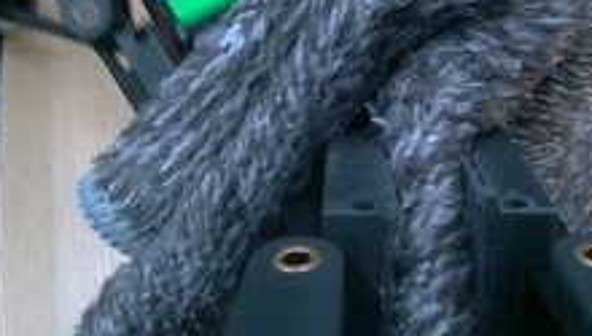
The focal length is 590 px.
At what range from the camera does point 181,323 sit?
86 mm

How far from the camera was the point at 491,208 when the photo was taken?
74 mm

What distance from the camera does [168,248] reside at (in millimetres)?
86

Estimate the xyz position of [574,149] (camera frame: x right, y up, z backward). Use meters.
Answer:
(0.052, 0.003, -0.103)

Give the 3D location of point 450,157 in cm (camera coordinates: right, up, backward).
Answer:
(2.3, 0.2, -8.4)

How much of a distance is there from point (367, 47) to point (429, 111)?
0.013m

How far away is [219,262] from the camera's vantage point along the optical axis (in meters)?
0.086

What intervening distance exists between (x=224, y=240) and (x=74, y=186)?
0.170 meters

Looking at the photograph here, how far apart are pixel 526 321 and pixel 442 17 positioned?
0.150 feet

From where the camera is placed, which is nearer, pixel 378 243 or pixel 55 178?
pixel 378 243

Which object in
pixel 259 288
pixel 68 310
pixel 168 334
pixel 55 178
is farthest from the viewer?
pixel 55 178

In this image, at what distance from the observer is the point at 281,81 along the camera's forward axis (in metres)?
0.085

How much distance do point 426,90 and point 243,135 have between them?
1.11 inches

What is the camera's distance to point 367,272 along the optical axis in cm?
7.3

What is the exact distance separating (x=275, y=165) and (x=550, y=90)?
1.95 inches

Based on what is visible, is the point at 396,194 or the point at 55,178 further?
the point at 55,178

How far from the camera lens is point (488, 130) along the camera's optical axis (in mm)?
89

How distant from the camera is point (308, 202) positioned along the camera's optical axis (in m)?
0.089

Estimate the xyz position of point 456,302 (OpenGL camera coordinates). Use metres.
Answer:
(0.022, -0.018, -0.079)

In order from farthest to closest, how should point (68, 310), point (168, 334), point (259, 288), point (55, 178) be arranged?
point (55, 178)
point (68, 310)
point (168, 334)
point (259, 288)

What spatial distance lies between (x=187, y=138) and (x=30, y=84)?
0.711 ft

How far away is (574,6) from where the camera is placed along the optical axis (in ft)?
0.278

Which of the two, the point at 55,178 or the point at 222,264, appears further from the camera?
the point at 55,178
